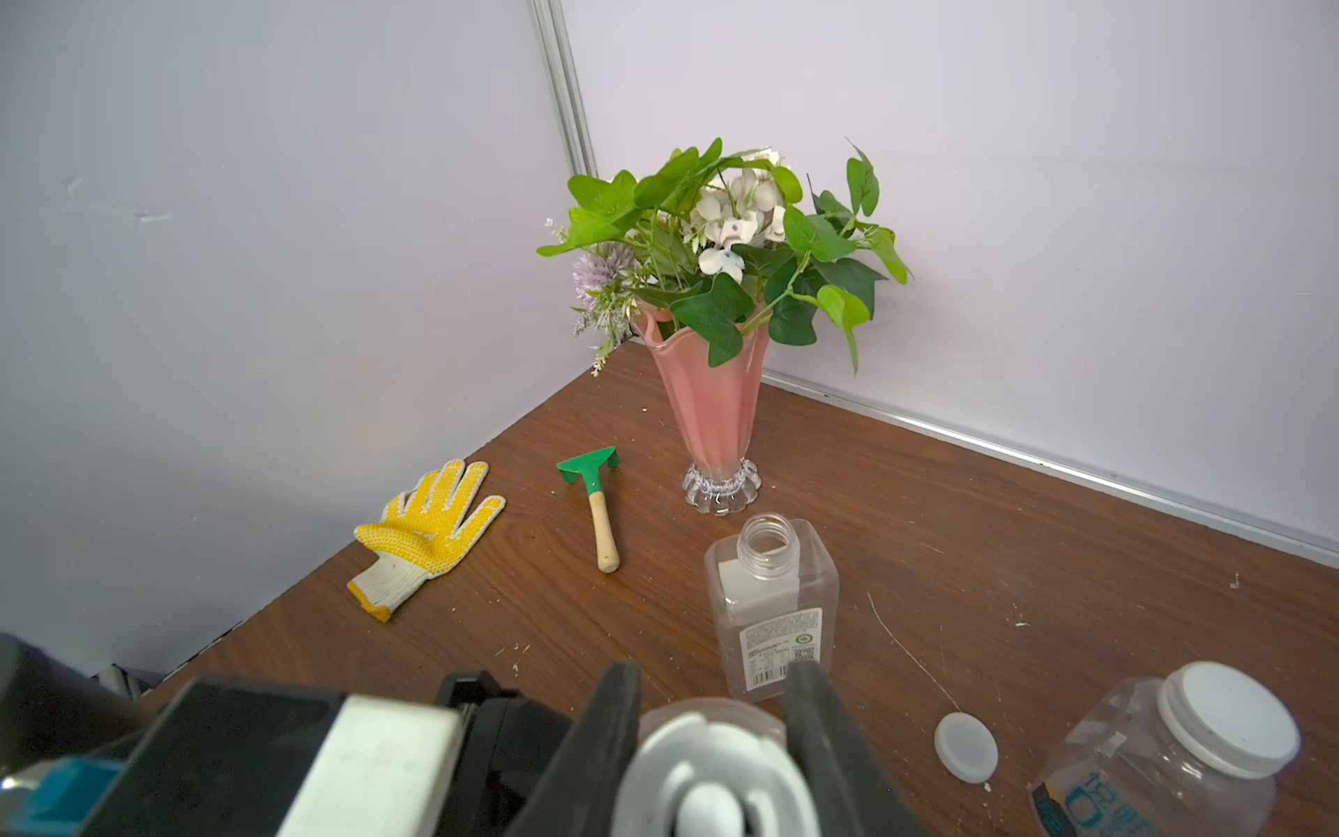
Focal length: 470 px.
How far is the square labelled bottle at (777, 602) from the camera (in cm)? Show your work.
Real size ≈ 9.0 cm
Edges: (713, 616), (837, 591)
Apparent size = √((837 − 713)² + (616 − 591)²) = 126 px
Depth = focal length × real size ÷ apparent size = 470 × 9.0 ÷ 126 = 33.6 cm
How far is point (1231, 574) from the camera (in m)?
0.418
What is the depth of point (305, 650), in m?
0.461
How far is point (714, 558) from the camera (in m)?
0.331
